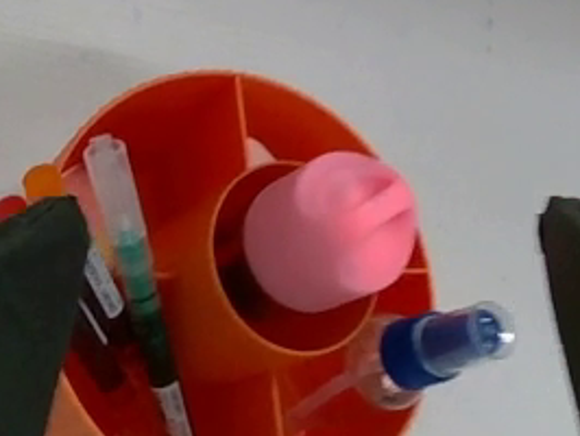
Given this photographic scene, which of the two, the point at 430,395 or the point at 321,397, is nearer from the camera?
the point at 321,397

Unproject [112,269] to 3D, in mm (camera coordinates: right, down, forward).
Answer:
(-51, 14, 253)

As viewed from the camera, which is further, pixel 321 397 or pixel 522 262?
pixel 522 262

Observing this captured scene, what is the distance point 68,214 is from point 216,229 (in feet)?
0.40

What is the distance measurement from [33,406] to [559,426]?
39.0 centimetres

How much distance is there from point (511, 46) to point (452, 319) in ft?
1.13

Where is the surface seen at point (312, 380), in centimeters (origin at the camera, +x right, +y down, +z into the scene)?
(0.9, 5.6, 30.6)

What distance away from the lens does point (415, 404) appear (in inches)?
11.84

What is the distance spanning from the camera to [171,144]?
0.34m

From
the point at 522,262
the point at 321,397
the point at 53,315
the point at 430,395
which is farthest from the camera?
the point at 522,262

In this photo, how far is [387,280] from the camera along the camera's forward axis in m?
0.24

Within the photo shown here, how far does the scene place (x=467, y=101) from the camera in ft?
1.67

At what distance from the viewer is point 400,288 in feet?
1.06

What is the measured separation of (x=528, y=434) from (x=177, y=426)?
0.783 ft

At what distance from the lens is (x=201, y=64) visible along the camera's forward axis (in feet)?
1.36

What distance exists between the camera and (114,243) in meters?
0.25

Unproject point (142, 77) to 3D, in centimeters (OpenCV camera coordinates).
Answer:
(-6.8, -6.6, 39.6)

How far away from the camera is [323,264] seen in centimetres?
23.3

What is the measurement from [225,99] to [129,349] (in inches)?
3.69

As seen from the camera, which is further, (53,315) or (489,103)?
(489,103)

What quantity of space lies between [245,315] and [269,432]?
4.0 centimetres

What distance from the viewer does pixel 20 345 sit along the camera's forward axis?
12.7 centimetres

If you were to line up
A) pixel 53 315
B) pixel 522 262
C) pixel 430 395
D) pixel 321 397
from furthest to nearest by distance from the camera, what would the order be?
pixel 522 262, pixel 430 395, pixel 321 397, pixel 53 315
